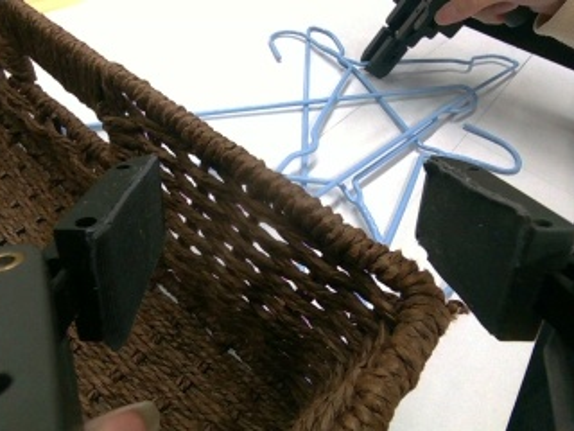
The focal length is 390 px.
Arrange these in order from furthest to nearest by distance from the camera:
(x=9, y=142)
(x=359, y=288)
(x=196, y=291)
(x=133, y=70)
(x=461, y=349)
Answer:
(x=133, y=70) > (x=9, y=142) > (x=461, y=349) > (x=196, y=291) > (x=359, y=288)

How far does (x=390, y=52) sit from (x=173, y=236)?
308 millimetres

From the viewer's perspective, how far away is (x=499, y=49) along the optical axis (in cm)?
50.1

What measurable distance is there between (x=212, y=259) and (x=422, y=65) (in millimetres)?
383

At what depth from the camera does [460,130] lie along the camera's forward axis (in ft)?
1.229

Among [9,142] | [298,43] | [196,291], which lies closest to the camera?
[196,291]

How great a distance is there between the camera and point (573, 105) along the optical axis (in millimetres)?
442

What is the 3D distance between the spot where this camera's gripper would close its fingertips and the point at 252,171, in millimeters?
21

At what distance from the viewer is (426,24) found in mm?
346

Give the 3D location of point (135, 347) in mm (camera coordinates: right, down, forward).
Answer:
(-76, 66, 190)

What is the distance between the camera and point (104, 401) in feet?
0.564

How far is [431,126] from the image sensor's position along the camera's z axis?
0.371m

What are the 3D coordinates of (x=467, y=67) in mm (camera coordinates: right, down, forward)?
(208, -171, 459)

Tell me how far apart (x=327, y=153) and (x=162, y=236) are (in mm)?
225

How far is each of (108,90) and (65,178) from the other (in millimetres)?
109

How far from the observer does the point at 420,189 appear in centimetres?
31.2

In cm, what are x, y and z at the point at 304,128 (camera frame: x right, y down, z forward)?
(1.4, -7.4, 33.1)

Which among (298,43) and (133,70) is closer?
(133,70)

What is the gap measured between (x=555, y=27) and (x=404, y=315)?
366mm

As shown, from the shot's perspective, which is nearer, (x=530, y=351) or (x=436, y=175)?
(x=436, y=175)

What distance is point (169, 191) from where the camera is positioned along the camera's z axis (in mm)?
163

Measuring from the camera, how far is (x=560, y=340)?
77 millimetres

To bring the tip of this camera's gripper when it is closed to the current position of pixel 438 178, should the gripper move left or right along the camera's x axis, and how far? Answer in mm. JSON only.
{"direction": "right", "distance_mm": 41}

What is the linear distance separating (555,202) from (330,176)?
0.636ft

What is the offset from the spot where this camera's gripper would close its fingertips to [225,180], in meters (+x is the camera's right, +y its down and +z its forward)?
(-0.021, -0.008, 0.028)

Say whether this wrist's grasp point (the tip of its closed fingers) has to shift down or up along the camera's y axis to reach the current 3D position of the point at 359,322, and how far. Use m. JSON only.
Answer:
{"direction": "down", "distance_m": 0.038}

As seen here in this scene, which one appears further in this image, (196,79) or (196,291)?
(196,79)
